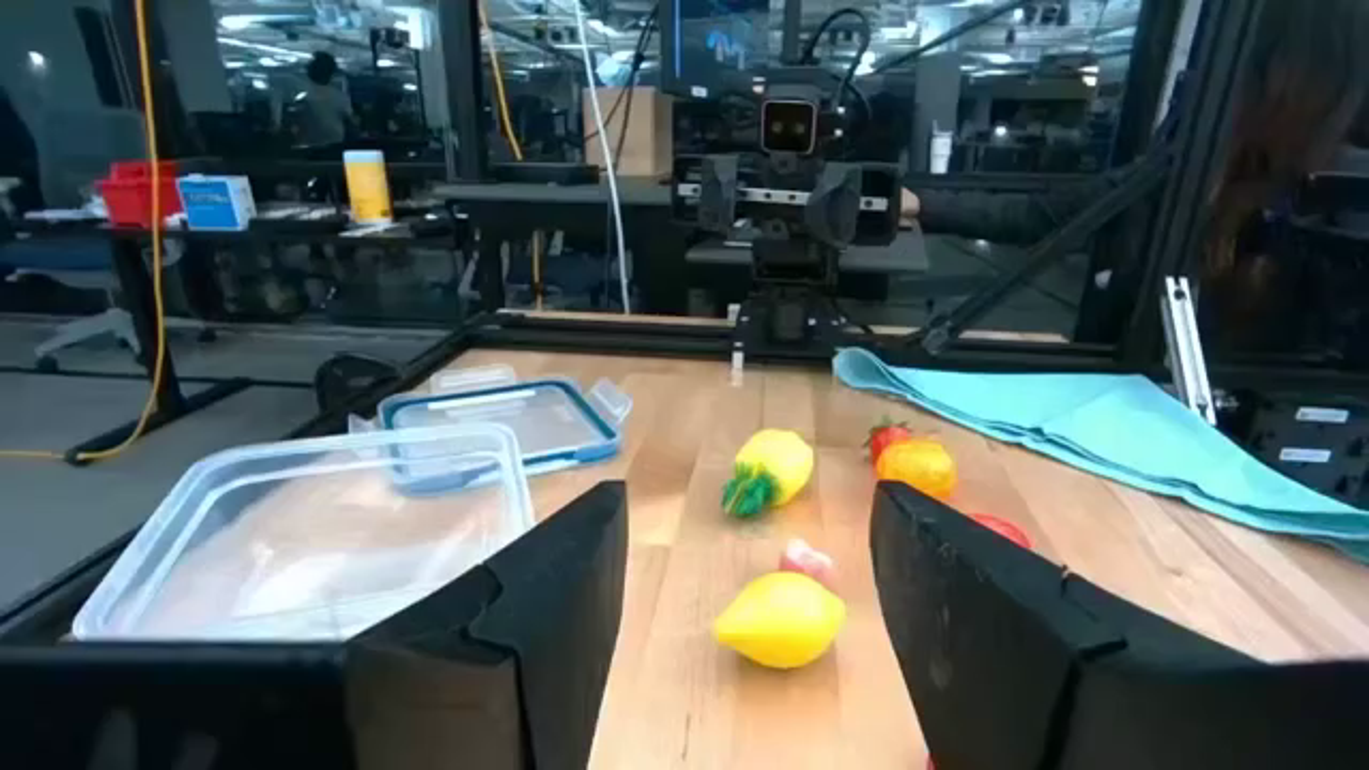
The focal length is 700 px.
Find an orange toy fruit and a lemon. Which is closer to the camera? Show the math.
Orange toy fruit: pixel (914, 463), depth ≈ 46.7 cm
Lemon: pixel (781, 619), depth ≈ 31.5 cm
Depths: 31.5 < 46.7
Closer to the camera: lemon
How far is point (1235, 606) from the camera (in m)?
0.378
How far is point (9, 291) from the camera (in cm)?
349.4
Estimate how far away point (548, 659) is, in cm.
6.6
